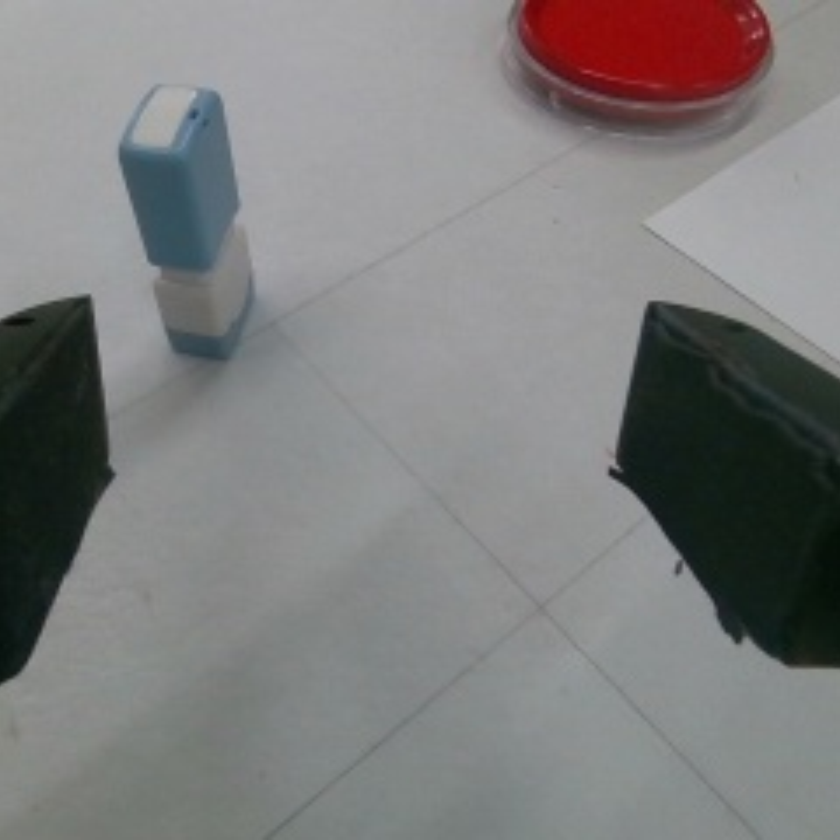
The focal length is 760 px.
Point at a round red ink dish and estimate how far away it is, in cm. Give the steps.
Location: (642, 64)
Endpoints: (509, 66), (768, 66)
Size in pixels = 768 - 509 = 259 px
True size: about 7.4 cm
Depth = focal length * true size / size in pixels = 760 * 7.4 / 259 = 21.7 cm
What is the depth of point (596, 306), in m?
0.191
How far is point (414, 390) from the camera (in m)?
0.178
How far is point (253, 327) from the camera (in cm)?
18.9
